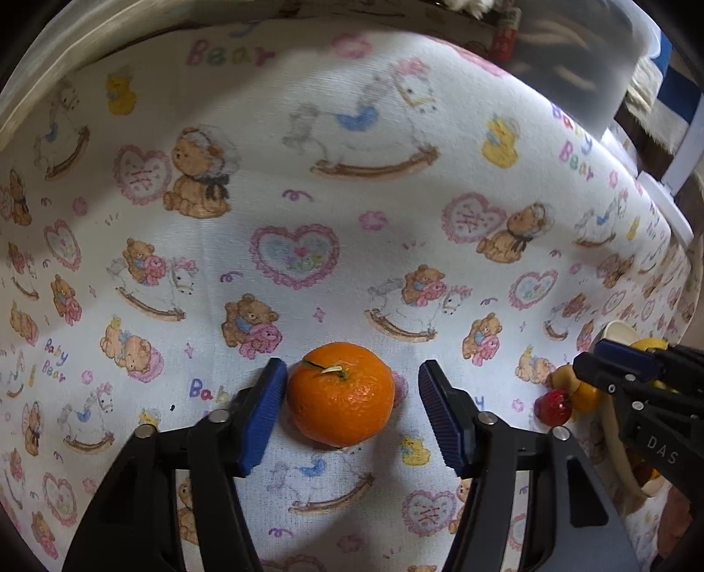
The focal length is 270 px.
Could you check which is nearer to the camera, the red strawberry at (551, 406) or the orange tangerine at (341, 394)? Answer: the orange tangerine
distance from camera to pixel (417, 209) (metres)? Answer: Its depth is about 0.093 metres.
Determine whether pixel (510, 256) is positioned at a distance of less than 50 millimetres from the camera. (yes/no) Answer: No.
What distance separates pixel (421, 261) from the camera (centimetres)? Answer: 11.3 centimetres from the camera.
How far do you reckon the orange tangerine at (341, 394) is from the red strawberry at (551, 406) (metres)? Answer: Just about 0.137 metres.
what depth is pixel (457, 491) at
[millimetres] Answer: Roughly 101 millimetres from the viewpoint.
